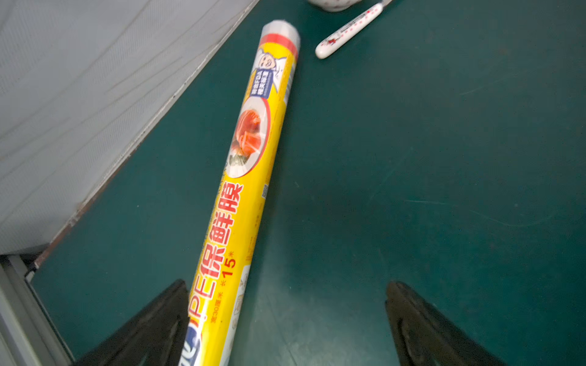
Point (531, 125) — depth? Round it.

About 17 centimetres.

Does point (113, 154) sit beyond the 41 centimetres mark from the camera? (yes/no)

No.

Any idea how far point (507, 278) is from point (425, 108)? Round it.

About 14 centimetres.

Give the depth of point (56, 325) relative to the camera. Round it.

About 19 centimetres.

